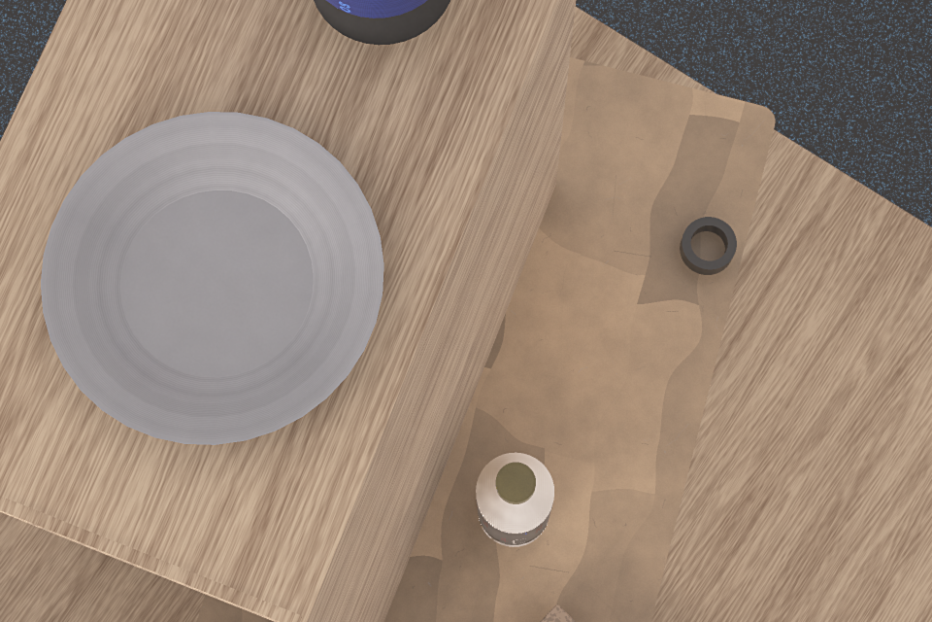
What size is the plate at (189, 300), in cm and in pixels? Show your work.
Real size: about 19.3 cm
Edge pixels: (91, 400), (333, 157)
Size in pixels = sqrt((333 - 91)^2 + (400 - 157)^2) = 343 px
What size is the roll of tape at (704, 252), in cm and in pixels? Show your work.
Real size: about 5.2 cm
Edge pixels: (695, 271), (721, 219)
Size in pixels = sqrt((721 - 695)^2 + (271 - 219)^2) = 58 px
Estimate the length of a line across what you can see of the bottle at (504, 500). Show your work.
Real size: about 5.8 cm
Edge pixels: (477, 500), (552, 500)
Size in pixels = 552 - 477 = 75 px
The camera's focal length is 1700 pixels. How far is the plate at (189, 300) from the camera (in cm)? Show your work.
Distance from the camera = focal length * real size / size in pixels = 1700 * 19.3 / 343 = 95.7 cm
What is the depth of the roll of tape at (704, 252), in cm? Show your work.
Distance from the camera = focal length * real size / size in pixels = 1700 * 5.2 / 58 = 152.4 cm
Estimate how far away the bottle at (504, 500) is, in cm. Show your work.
Distance from the camera = focal length * real size / size in pixels = 1700 * 5.8 / 75 = 131.5 cm
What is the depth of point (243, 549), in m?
0.941
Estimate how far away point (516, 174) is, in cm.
115.0
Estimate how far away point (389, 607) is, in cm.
141.5
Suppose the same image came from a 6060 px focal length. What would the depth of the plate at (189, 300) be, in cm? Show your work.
Distance from the camera = focal length * real size / size in pixels = 6060 * 19.3 / 343 = 341.0 cm
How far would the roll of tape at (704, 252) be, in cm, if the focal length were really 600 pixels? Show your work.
Distance from the camera = focal length * real size / size in pixels = 600 * 5.2 / 58 = 53.8 cm
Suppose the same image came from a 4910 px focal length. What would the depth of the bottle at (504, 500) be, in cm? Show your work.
Distance from the camera = focal length * real size / size in pixels = 4910 * 5.8 / 75 = 379.7 cm
